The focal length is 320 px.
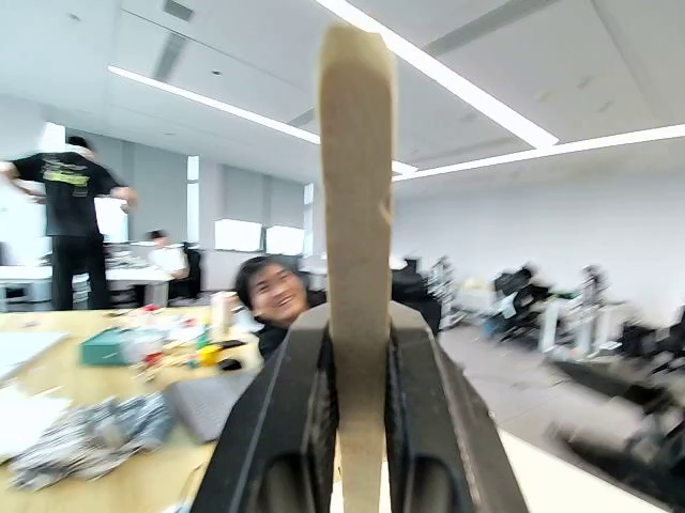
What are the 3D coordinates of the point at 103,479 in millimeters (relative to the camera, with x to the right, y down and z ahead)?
(-348, 273, 447)

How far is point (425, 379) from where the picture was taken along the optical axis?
0.206 feet

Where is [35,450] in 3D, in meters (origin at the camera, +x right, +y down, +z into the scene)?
(-0.478, 0.252, 0.478)

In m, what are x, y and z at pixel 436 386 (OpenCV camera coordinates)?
(0.016, 0.020, 0.061)

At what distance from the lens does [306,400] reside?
60 mm

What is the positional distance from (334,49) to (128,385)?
2.909ft

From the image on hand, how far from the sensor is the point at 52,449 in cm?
48.4

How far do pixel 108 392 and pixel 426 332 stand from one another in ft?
2.762

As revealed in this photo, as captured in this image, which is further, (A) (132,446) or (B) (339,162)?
(A) (132,446)

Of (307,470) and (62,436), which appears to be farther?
(62,436)

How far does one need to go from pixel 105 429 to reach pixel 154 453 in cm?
10.9

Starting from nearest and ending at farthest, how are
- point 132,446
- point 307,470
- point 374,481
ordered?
1. point 307,470
2. point 374,481
3. point 132,446

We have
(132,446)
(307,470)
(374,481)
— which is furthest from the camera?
(132,446)

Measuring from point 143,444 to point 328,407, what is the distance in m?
0.599

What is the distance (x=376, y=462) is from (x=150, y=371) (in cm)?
90.3

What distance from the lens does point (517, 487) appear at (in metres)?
0.049

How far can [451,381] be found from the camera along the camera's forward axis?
63mm

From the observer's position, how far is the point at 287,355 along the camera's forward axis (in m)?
0.070

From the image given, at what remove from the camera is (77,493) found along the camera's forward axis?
1.383ft

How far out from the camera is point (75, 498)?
0.412 metres

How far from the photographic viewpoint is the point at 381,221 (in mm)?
62

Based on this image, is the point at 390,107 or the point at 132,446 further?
the point at 132,446

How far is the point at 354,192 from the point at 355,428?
0.059 metres
